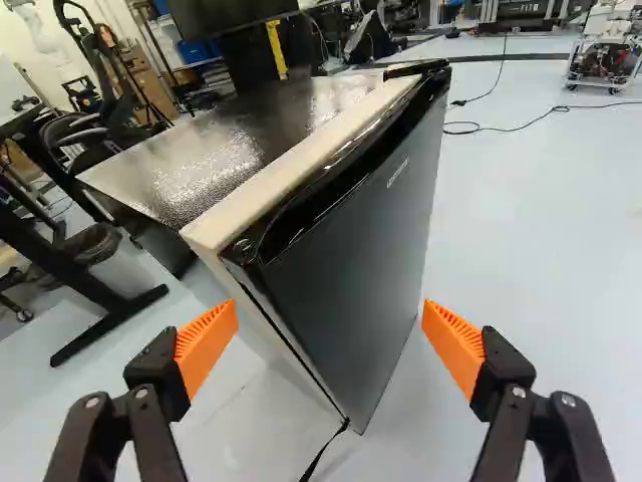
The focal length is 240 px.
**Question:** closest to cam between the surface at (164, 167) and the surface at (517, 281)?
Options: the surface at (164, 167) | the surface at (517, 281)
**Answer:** the surface at (164, 167)

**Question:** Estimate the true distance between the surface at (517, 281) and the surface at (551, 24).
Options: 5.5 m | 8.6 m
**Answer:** 5.5 m

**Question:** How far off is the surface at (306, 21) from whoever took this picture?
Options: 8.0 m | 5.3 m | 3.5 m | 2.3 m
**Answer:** 3.5 m

